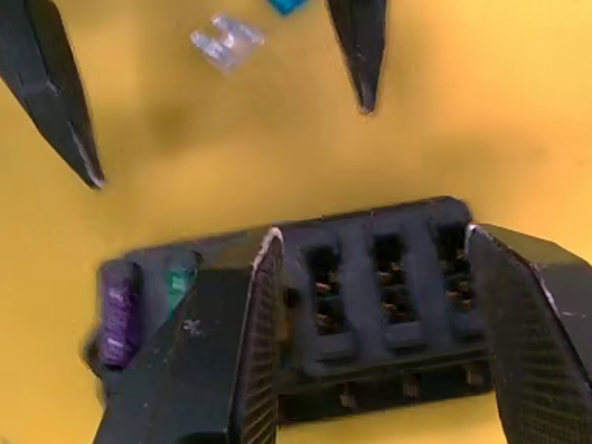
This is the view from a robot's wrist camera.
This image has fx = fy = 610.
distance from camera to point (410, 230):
14.3 cm.
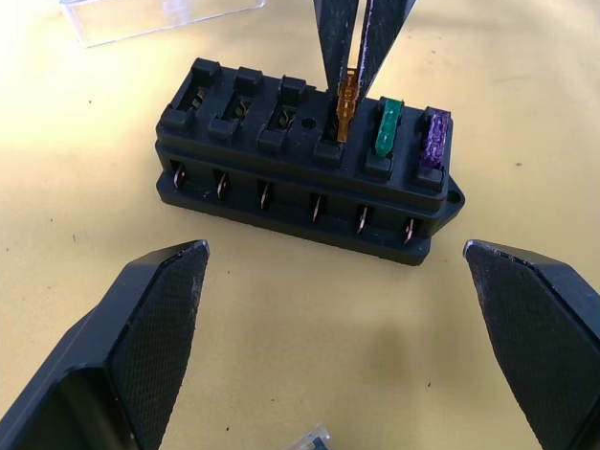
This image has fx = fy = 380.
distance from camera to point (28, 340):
10.7 cm.
